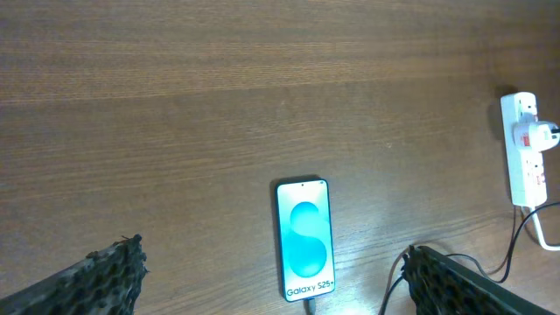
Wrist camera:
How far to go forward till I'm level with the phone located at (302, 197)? Counting only the direction the gripper points, the phone located at (302, 197) is ahead of the jaw tips by 247 millimeters.
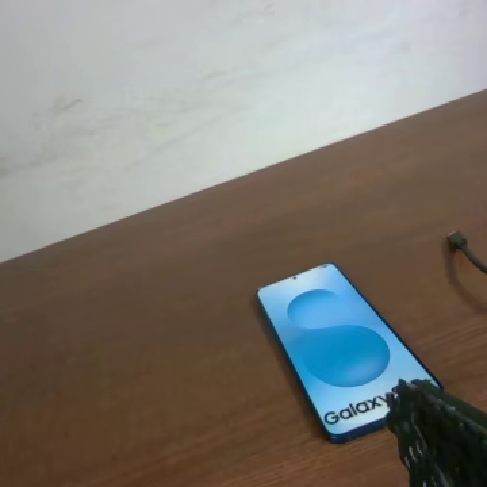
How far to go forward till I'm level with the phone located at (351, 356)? Counting only the direction the gripper points, the phone located at (351, 356) is ahead of the jaw tips by 165 millimeters.
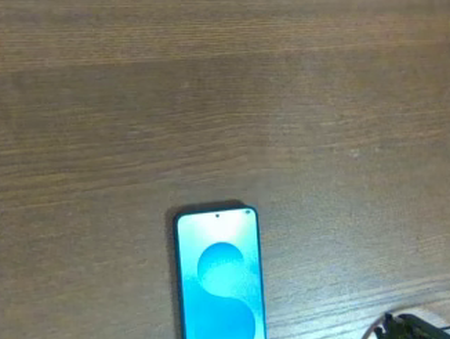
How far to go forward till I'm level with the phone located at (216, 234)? Counting only the direction the gripper points, the phone located at (216, 234) is ahead of the jaw tips by 247 millimeters.
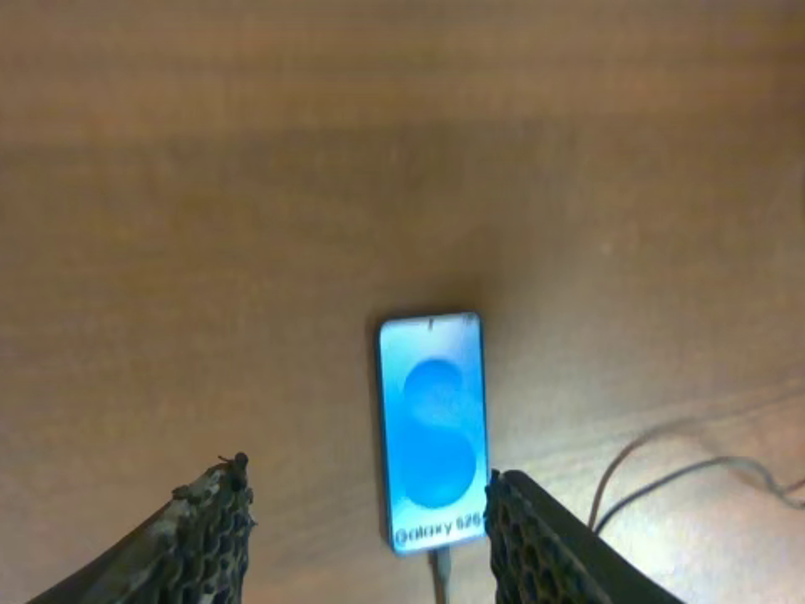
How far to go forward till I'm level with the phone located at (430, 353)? Counting only the direction the gripper points, the phone located at (430, 353) is ahead of the jaw tips by 238 millimeters.
